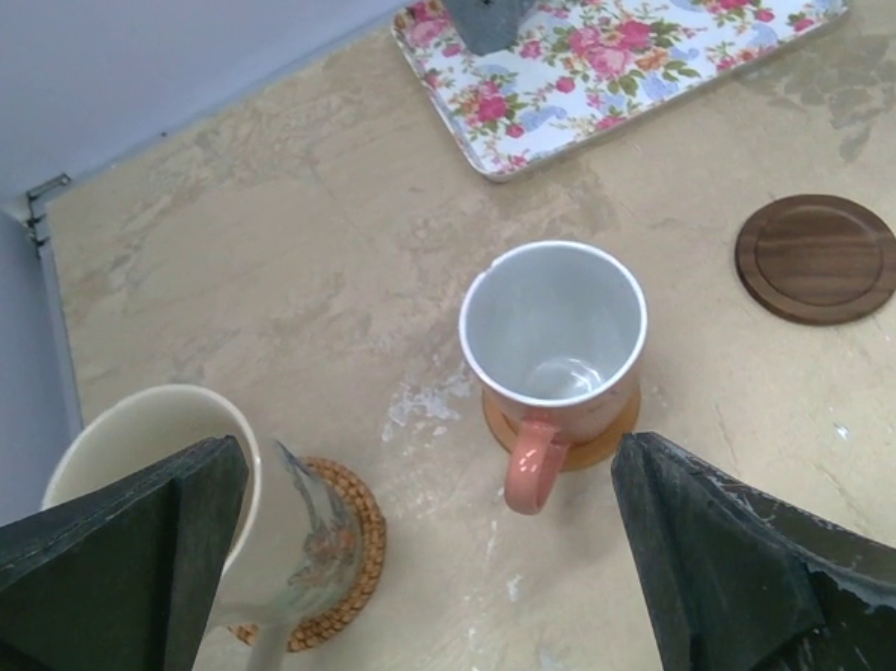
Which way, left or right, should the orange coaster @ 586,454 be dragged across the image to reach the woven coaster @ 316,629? left
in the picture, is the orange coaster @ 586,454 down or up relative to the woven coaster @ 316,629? up
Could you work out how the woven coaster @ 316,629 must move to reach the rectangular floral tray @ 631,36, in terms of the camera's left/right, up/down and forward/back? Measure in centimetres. 20.7 cm right, then 38.7 cm up, then 14.3 cm forward
